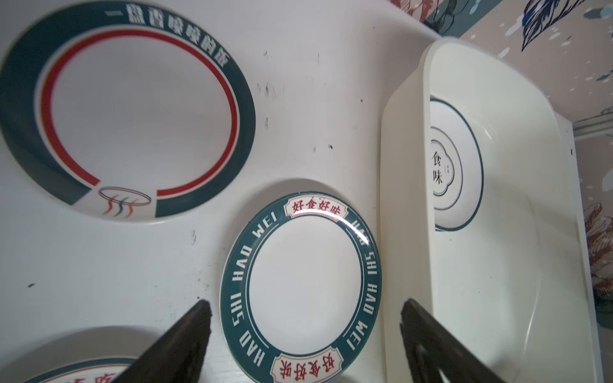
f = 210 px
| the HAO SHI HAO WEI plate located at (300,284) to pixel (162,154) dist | 18.3 centimetres |
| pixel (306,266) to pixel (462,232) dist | 27.9 centimetres |
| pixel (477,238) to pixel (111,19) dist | 53.9 centimetres |
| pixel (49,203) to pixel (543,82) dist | 87.3 centimetres |
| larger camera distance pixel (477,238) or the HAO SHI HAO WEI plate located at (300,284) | Pixel (477,238) |
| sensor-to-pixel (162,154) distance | 19.4 centimetres |
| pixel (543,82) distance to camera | 51.2 centimetres |
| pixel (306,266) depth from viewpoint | 24.1 centimetres |
